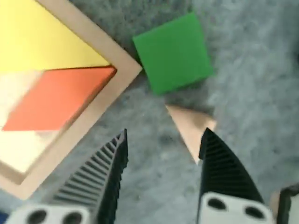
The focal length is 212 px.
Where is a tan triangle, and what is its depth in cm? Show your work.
Location: (191, 128)
Endpoints: (180, 134), (213, 117)
Size in the image = √((213 - 180)² + (134 - 117)²) = 37 px
Real size ≈ 2.3 cm
Distance from the camera = focal length × real size / size in the image = 212 × 2.3 / 37 = 13.2 cm
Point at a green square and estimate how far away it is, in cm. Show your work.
Location: (174, 52)
Endpoints: (142, 66), (204, 43)
Size in the image = √((204 - 142)² + (66 - 43)²) = 66 px
Real size ≈ 3.5 cm
Distance from the camera = focal length × real size / size in the image = 212 × 3.5 / 66 = 11.2 cm
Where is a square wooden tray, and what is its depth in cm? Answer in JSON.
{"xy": [126, 70], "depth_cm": 11.5}
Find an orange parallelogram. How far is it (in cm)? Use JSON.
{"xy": [61, 96], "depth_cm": 11.8}
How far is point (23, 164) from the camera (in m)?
0.137
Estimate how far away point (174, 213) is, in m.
0.167
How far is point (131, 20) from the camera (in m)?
0.113
